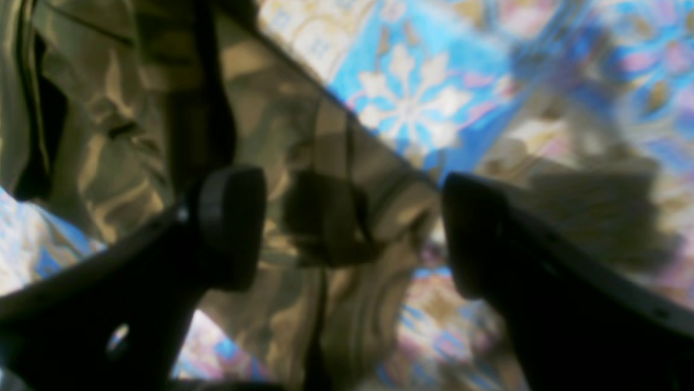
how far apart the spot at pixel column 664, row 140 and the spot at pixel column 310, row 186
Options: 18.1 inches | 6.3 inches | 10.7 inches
6.3 inches

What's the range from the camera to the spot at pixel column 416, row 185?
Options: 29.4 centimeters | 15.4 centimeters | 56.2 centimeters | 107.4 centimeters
15.4 centimeters

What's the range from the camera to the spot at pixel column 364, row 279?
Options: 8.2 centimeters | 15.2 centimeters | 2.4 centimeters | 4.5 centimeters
15.2 centimeters

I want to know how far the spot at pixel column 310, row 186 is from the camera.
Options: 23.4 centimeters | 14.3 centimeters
14.3 centimeters

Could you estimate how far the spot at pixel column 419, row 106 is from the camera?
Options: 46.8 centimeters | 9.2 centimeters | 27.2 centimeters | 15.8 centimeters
15.8 centimeters

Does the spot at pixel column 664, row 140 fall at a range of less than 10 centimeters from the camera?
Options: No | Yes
No

